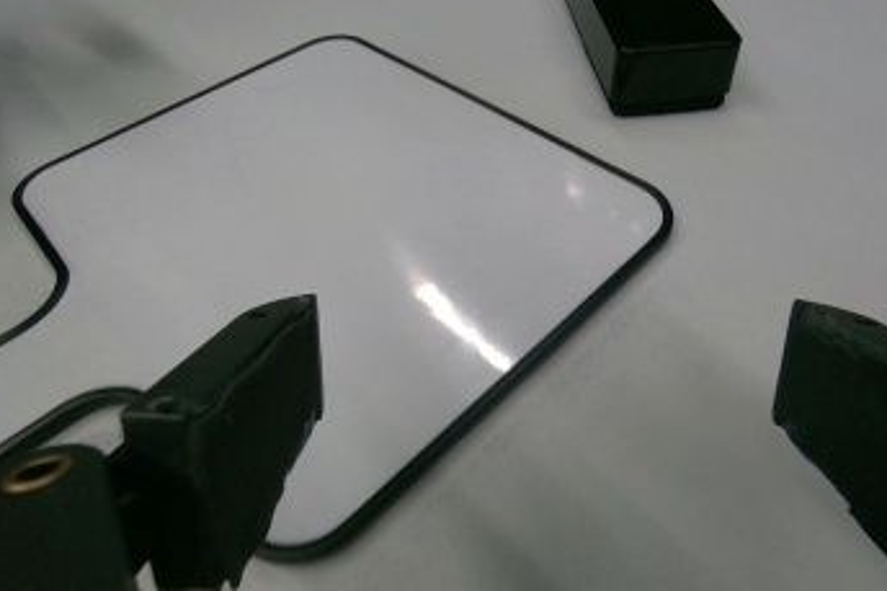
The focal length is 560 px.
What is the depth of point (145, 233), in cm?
19.8
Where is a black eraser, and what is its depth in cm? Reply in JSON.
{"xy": [658, 32], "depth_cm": 21.6}
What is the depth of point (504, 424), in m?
0.146
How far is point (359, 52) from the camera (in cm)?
27.0
